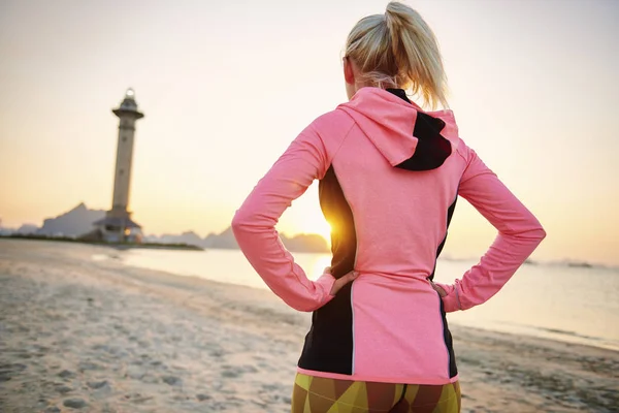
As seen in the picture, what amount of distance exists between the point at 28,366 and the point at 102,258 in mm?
23691

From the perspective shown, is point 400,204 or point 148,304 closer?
point 400,204

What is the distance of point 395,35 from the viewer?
148cm

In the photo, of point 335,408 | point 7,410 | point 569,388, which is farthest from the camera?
point 569,388

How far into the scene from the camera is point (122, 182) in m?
56.3

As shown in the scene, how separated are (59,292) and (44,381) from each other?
6759mm

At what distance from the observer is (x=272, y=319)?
1069 cm

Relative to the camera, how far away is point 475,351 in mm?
8758

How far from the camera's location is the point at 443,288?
1.75 meters

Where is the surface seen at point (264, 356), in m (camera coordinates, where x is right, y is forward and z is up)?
(-0.69, 6.84, -2.30)

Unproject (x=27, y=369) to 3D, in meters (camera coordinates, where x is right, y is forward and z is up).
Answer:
(-3.11, 4.93, -1.79)

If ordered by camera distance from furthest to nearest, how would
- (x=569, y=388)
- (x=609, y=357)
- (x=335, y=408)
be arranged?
1. (x=609, y=357)
2. (x=569, y=388)
3. (x=335, y=408)

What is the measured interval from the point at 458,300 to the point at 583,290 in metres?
36.0

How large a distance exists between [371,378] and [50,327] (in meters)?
7.15

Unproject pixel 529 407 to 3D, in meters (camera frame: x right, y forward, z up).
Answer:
(2.78, 5.63, -2.53)

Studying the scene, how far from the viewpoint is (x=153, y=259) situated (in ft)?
113

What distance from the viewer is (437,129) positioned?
1.51 meters

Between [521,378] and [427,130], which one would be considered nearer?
[427,130]

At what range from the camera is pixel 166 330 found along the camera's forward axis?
783 cm

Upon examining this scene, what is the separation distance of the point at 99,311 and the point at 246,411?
5.57 meters

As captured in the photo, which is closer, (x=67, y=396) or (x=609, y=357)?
(x=67, y=396)

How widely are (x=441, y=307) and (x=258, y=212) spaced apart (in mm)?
678

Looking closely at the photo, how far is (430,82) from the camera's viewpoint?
5.09 ft
